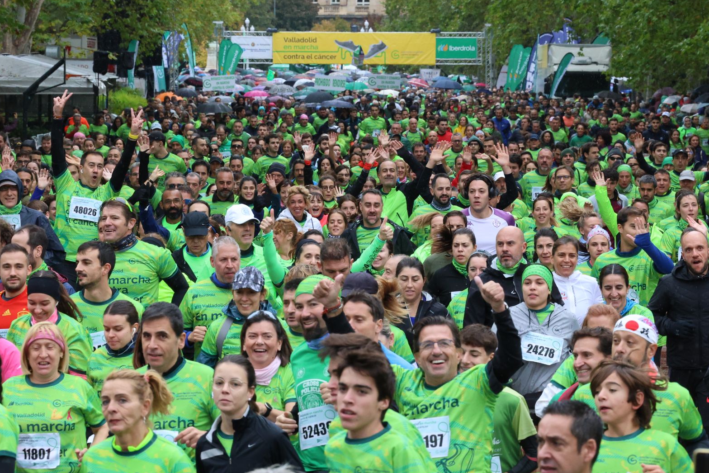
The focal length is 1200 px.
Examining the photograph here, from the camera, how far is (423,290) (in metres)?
8.79

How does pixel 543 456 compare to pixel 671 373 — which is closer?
pixel 543 456

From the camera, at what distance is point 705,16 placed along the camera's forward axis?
22.5 meters

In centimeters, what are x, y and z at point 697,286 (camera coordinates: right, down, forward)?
(246, 36, 857)

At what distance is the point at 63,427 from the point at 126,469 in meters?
0.94

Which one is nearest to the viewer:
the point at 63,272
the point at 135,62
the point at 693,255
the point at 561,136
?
the point at 693,255

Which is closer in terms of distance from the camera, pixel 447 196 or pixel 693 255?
pixel 693 255

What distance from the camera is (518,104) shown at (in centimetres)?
3721

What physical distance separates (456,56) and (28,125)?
1091 inches

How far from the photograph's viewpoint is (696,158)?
2103 cm

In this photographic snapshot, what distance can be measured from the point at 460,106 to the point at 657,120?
14.3 meters

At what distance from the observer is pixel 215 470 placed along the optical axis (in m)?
5.30

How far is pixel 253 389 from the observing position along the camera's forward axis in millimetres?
5471

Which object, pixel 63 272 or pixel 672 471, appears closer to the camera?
pixel 672 471

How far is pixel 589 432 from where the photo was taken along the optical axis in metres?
4.41

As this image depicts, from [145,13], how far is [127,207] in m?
22.4

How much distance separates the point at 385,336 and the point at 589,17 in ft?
87.2

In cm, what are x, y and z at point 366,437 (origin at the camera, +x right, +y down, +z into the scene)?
(5, 78, 461)

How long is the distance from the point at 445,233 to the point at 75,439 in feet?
13.0

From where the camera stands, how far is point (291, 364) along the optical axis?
6075mm

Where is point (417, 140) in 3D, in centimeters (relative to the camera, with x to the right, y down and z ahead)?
(115, -175, 2193)

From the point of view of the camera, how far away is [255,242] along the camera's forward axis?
436 inches

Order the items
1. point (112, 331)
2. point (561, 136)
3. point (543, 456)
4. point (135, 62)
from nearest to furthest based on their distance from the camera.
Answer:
point (543, 456)
point (112, 331)
point (561, 136)
point (135, 62)
